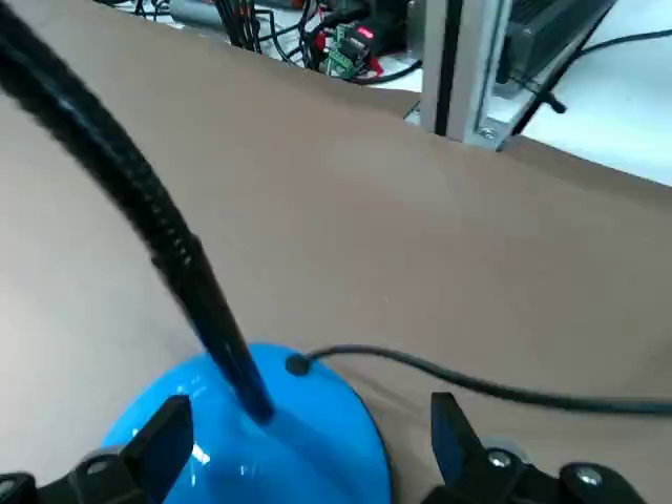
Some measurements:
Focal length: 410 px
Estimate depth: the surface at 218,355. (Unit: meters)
About 0.105 m
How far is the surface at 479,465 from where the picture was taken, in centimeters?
About 9.3 cm
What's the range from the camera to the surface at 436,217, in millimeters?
About 257 mm
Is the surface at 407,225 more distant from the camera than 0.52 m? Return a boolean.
False
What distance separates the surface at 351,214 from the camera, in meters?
About 0.266 m
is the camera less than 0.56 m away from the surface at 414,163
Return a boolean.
True
